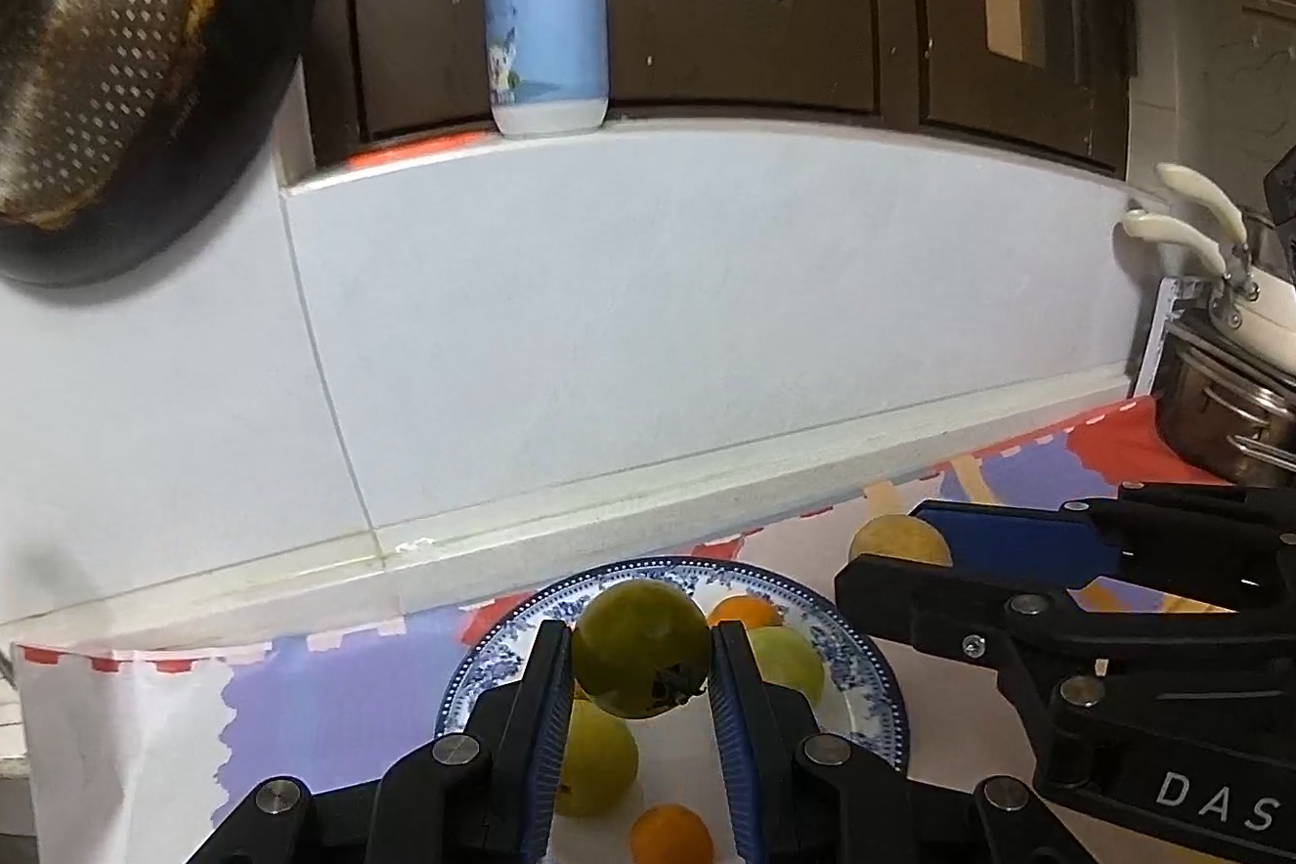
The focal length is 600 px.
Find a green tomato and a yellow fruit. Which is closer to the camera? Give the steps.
Green tomato: at (638, 643), depth ≈ 10.5 cm
Yellow fruit: at (671, 842), depth ≈ 19.4 cm
Compare the depths: 10.5 < 19.4
Answer: green tomato
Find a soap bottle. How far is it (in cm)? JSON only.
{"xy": [546, 30], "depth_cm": 21.3}
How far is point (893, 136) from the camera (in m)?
0.310
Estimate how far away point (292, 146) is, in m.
0.215
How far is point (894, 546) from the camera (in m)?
0.136
